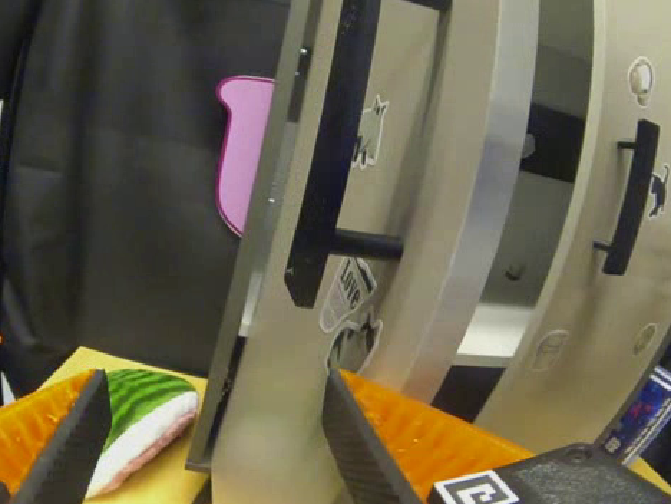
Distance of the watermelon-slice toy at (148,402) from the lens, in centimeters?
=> 50.3 cm
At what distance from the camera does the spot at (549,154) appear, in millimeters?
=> 654 mm
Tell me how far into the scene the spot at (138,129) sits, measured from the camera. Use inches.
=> 25.5 in
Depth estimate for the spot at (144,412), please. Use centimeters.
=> 48.3 cm
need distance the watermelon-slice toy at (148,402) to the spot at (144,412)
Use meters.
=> 0.022 m
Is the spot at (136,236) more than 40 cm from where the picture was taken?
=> Yep
